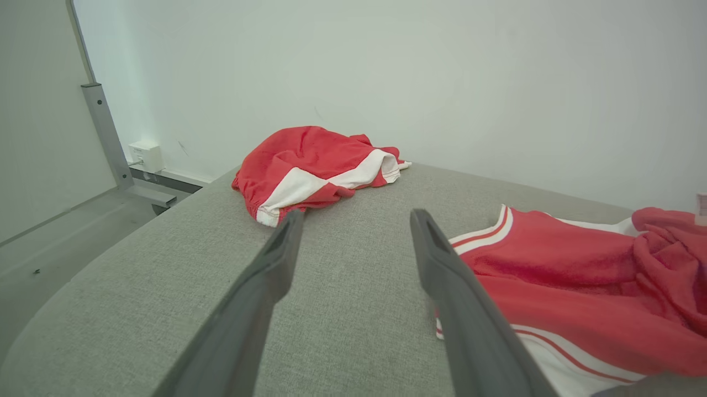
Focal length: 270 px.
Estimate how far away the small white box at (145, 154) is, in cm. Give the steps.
Physical span ≈ 10.5 cm
Opposite edges: (142, 141), (151, 172)
Span in pixels = √((151 − 142)² + (172 − 141)²) = 32 px
Distance = focal length × physical span ÷ span in pixels = 270 × 10.5 ÷ 32 = 88.6 cm
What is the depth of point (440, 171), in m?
0.48
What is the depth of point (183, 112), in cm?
78.6
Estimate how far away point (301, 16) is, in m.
0.60
